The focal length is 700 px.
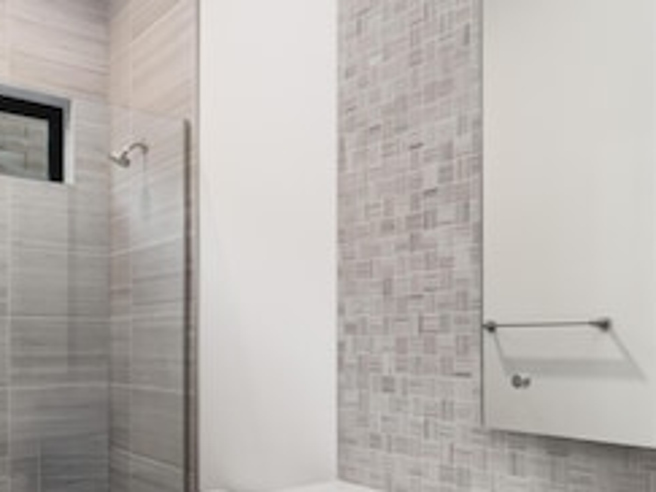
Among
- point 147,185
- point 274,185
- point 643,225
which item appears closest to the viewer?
point 643,225

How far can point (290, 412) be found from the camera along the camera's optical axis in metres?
1.93

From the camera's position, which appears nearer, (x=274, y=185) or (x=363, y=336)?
(x=363, y=336)

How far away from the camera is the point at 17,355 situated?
2.28 meters

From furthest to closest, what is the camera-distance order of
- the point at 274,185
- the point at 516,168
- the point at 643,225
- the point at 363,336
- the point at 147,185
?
the point at 147,185
the point at 274,185
the point at 363,336
the point at 516,168
the point at 643,225

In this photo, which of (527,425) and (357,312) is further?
(357,312)

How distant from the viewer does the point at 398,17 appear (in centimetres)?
172

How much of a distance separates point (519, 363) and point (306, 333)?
0.72 metres

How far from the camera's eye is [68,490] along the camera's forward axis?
7.43 ft

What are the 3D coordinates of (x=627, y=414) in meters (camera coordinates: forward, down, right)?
(1.14, 0.29, 0.51)

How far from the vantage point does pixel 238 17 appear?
2.34 meters

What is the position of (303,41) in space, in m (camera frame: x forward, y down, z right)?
(2.03, -0.54, -0.06)

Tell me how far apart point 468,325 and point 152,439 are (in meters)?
1.34

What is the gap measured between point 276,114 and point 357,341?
75cm

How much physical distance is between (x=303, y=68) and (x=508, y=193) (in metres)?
0.83

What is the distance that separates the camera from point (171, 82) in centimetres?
269

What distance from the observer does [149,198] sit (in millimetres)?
2488

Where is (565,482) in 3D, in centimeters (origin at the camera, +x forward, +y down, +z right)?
(124, 45, 45)

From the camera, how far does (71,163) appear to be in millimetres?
2477

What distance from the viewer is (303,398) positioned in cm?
188

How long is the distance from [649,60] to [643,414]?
1.95 feet

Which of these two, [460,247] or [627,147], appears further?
[460,247]

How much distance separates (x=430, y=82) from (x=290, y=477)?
110 cm
